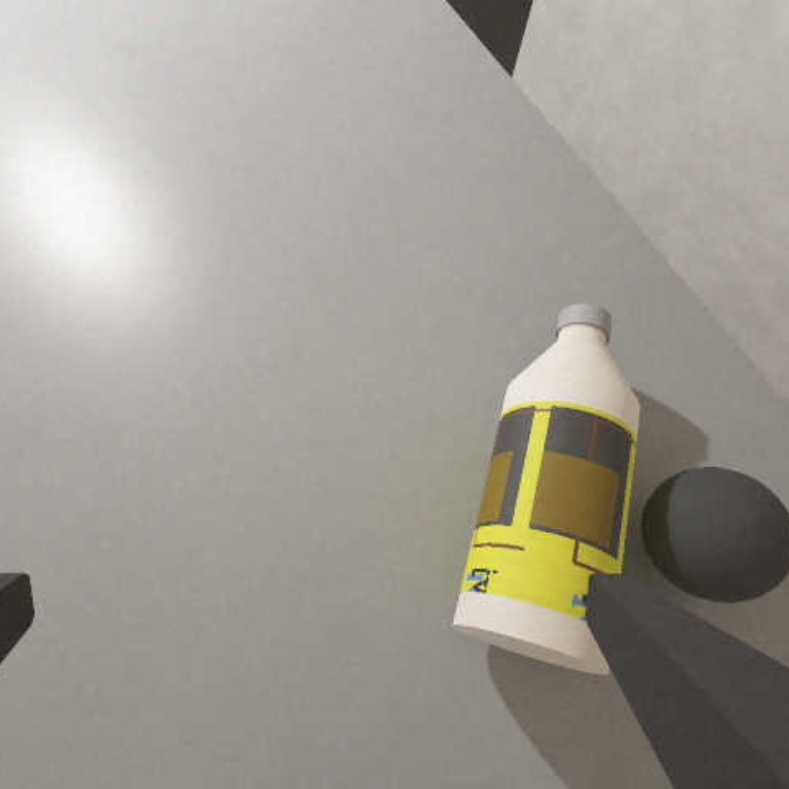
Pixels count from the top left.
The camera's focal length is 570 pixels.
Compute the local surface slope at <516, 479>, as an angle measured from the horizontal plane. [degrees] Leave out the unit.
46

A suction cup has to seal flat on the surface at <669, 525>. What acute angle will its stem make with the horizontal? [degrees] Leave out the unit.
25

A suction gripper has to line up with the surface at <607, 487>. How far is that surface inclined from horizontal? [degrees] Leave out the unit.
25

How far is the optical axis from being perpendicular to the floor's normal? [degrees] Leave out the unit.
65

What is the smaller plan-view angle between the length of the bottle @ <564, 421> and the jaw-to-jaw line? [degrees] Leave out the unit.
73

